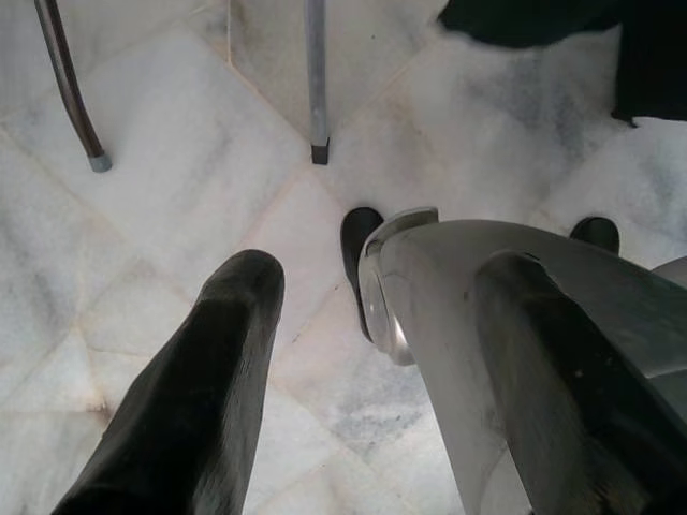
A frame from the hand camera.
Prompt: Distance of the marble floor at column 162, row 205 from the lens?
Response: 61.1 cm

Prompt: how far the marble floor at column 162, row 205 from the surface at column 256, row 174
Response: 14.1 cm

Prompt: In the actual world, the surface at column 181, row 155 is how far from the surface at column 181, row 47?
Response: 14.6 cm

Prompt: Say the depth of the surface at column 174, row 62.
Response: 59.0 cm

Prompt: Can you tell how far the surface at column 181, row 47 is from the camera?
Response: 58.8 cm

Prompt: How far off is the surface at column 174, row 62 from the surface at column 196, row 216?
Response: 21.3 cm

